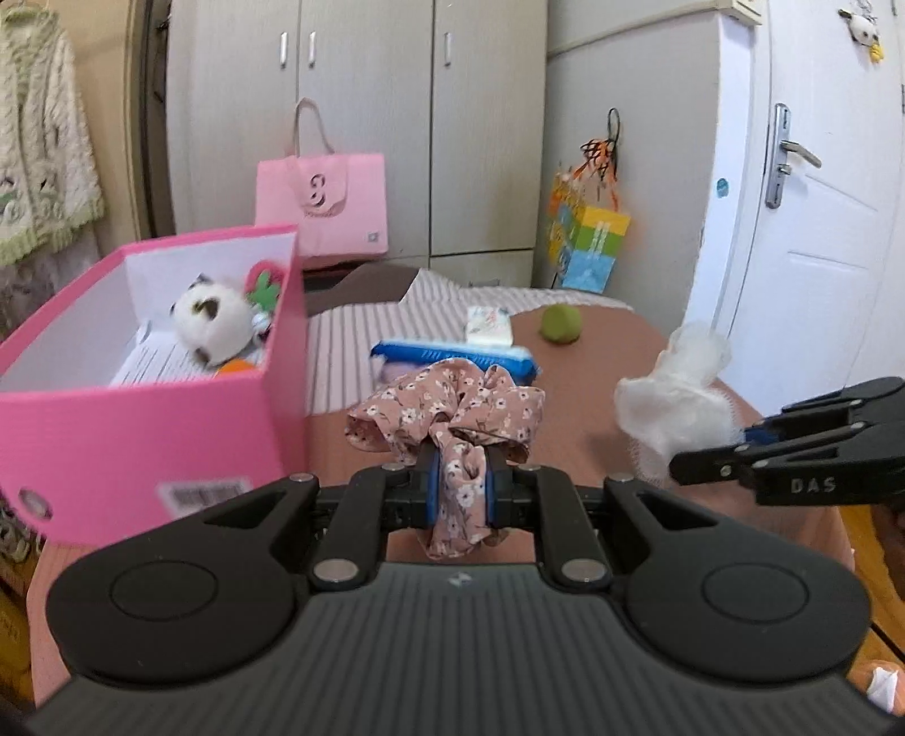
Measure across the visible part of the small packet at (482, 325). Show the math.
True span ~ 4.4 cm
Opposite edges: (466, 325), (511, 327)
Span in the image = sqrt((511 - 466)**2 + (327 - 325)**2) = 45 px
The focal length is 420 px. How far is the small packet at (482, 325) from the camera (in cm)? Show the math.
Distance from the camera = focal length * true span / span in the image = 420 * 4.4 / 45 = 41.1 cm
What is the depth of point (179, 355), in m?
0.351
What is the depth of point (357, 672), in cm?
3.8
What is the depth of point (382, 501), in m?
0.088
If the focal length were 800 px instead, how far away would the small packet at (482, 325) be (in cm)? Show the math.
Distance from the camera = focal length * true span / span in the image = 800 * 4.4 / 45 = 78.2 cm
